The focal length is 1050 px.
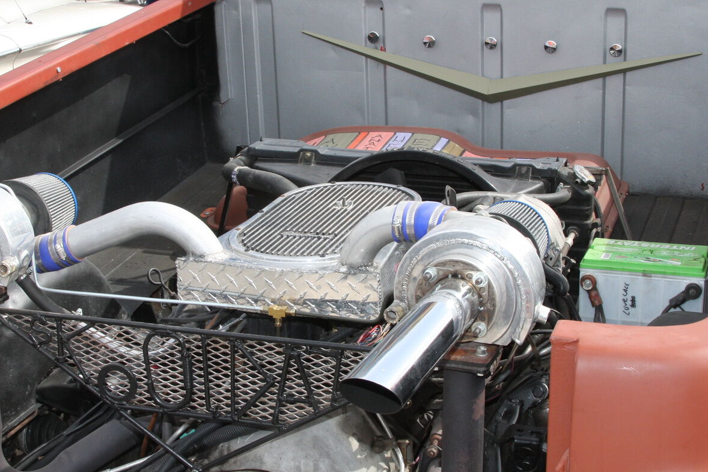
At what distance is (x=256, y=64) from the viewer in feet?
12.2

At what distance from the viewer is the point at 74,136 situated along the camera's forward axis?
311 centimetres

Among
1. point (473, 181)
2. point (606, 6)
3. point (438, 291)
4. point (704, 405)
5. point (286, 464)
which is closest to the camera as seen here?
point (704, 405)

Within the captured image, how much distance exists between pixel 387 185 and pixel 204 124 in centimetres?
146

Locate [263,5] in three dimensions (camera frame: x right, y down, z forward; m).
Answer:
(-0.32, -0.81, 3.65)

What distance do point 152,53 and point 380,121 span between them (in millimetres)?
810

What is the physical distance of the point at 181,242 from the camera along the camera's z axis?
6.90ft

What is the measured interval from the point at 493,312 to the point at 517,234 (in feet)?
0.46

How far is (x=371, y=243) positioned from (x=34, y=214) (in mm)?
732

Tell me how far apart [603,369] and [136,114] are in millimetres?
2347

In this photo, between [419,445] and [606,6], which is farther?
[606,6]

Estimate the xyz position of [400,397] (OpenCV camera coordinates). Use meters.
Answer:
(0.06, 0.21, 1.38)

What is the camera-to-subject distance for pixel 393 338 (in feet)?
4.86

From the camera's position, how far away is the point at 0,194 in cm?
194

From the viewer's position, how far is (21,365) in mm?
2372

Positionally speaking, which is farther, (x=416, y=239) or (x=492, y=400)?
(x=492, y=400)

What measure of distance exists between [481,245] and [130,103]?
6.59 feet

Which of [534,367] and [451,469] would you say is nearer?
[451,469]

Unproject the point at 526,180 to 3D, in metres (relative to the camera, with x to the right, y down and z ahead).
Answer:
(0.46, -0.15, 2.85)

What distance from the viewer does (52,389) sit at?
2391 millimetres

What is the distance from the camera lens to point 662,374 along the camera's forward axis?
139 centimetres

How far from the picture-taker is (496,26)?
341cm

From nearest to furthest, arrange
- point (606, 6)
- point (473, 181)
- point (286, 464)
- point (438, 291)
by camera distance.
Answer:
point (438, 291)
point (286, 464)
point (473, 181)
point (606, 6)
